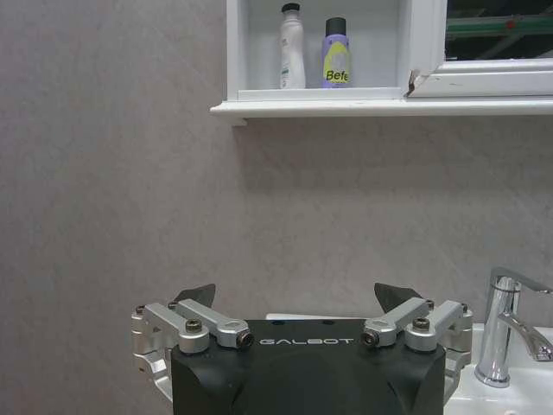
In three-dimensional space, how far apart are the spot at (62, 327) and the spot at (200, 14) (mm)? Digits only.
723
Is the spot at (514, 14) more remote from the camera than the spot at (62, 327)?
No.
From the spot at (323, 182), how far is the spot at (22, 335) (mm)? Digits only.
757
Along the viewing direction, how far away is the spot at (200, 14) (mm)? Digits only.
637
